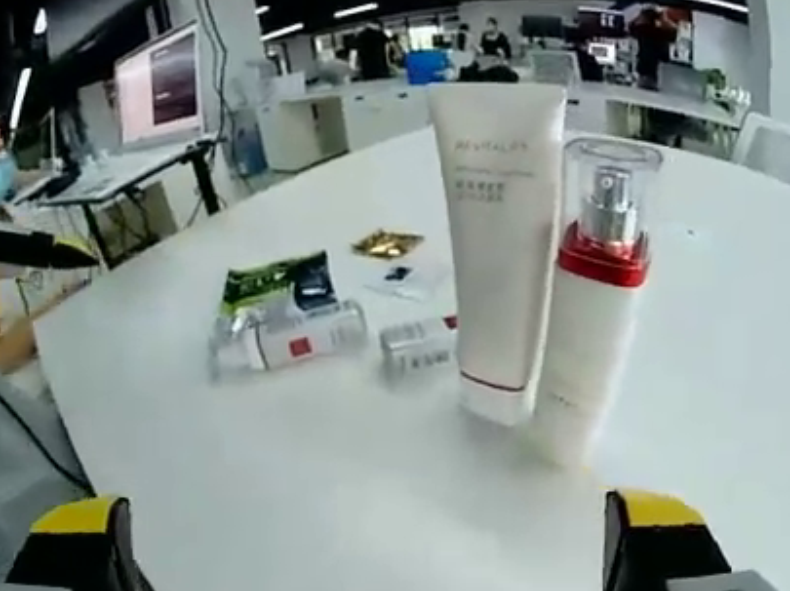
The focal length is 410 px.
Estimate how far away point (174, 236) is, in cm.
63.7
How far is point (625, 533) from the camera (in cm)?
7.3
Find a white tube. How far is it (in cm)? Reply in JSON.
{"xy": [500, 131], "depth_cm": 15.0}
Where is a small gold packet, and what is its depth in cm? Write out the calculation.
Pixel: (383, 244)
Opposite edges: (354, 244), (418, 244)
Apparent size = 418 - 354 = 64 px
Real size ≈ 7.5 cm
Distance from the camera = focal length × real size / apparent size = 410 × 7.5 / 64 = 48.0 cm
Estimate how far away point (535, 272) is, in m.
0.174
